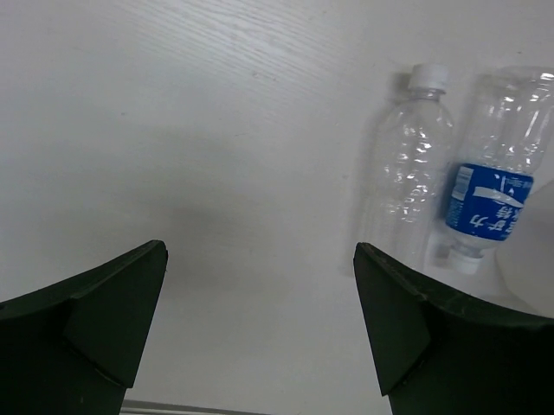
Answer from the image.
**To push the white cap at (428, 75) off the nearer of the photo's left and right edges, which side of it do I poke, right or left?**
Left.

**Panning which way, left or right, would bring the bottle at (410, 156) through the centre of the view before it exits?**
Right.

